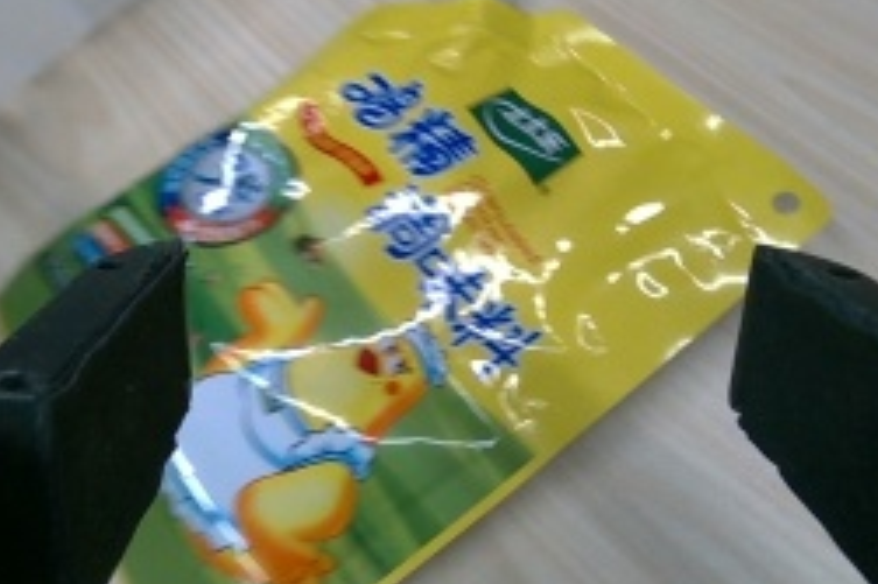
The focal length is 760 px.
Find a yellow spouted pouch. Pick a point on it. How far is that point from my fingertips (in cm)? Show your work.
Where the fingertips would meet: pixel (447, 272), depth ~ 11.2 cm
Yellow spouted pouch: pixel (473, 218), depth ~ 21.2 cm
Forward = object depth - fingertip depth = 21.2 - 11.2 = 10.0 cm
Right of the fingertips ~ 1.5 cm
Down from the fingertips ~ -0.9 cm
Distance = sqrt(forward**2 + right**2 + down**2) = sqrt(10.0**2 + 1.5**2 + (-0.9)**2) = 10.2 cm
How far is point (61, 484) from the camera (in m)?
0.07
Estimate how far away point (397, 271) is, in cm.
20.7
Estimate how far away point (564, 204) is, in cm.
21.6
